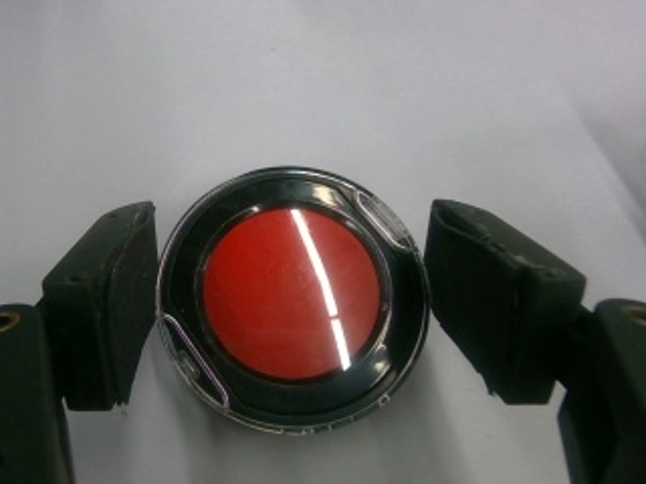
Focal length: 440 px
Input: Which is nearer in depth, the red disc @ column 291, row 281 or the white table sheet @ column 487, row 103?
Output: red disc
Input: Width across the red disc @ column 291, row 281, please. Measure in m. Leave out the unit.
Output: 0.035
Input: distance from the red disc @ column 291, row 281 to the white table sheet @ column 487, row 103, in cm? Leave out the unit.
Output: 10.1
